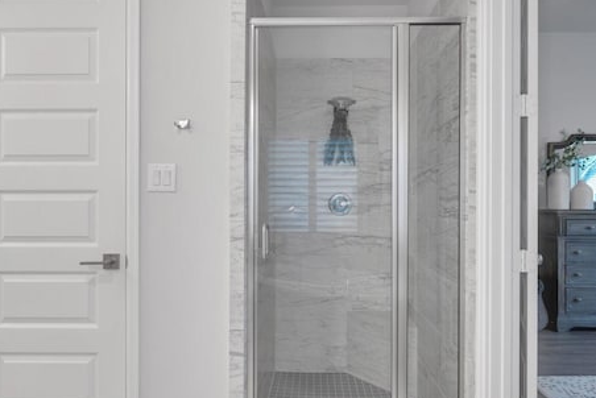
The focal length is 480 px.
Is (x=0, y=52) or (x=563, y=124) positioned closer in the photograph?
(x=0, y=52)

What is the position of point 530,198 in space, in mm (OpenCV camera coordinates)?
(911, -2, 1846)

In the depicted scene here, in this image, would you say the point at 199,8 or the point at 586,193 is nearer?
the point at 199,8

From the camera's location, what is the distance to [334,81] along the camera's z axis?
6.99ft

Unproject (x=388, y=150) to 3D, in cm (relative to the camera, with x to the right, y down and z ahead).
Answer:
(40, -21, 212)

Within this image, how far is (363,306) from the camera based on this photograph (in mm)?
2128

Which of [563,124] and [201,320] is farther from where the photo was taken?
[563,124]

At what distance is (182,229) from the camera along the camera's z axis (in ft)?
6.77

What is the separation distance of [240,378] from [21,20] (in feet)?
5.89

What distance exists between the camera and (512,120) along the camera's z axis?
1864mm

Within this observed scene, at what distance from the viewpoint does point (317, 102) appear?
7.05 ft

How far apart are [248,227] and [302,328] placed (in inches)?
20.6

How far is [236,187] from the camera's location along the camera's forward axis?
2.04 meters

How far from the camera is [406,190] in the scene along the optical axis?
2115 millimetres

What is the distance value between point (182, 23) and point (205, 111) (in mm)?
386

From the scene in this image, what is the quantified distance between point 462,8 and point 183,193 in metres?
1.47

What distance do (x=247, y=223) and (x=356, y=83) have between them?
2.58 ft

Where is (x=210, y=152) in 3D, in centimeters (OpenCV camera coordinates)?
(-37, -20, 206)

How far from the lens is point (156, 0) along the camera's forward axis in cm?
207

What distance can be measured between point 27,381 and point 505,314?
202cm

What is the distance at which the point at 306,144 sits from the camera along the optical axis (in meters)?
2.15
